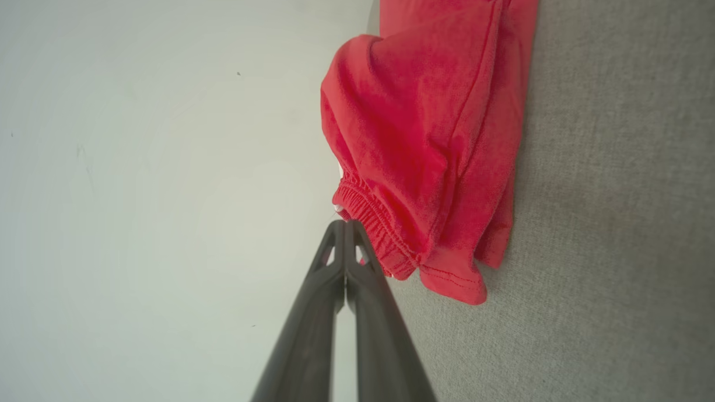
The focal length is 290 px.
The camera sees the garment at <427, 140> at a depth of 183 mm.
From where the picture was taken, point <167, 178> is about 511 mm away.
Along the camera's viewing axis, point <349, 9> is 486 mm out.
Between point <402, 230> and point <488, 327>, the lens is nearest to point <402, 230>.
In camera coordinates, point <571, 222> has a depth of 177 mm.
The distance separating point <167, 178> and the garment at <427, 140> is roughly 512 mm.
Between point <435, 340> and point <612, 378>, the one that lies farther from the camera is point <435, 340>.
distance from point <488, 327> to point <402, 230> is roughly 132 mm
